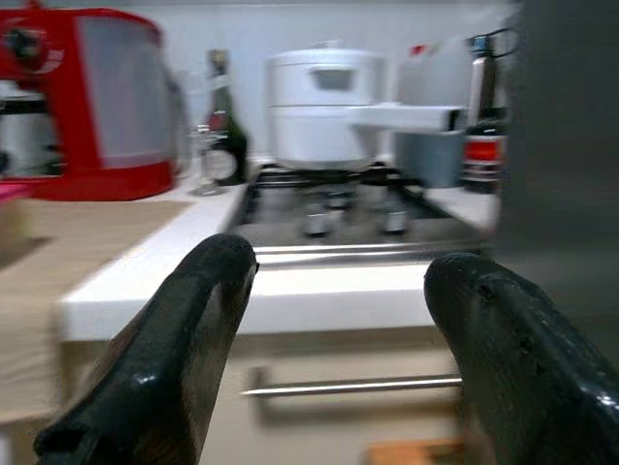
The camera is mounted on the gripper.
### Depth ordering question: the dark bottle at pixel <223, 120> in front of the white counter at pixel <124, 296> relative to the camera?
No

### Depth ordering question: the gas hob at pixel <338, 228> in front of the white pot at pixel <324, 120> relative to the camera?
Yes

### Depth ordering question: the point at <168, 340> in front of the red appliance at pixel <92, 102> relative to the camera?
Yes

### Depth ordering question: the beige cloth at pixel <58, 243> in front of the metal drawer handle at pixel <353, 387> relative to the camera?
No

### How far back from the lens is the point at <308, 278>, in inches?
13 in

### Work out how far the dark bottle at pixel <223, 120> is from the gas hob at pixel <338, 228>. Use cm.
41 cm

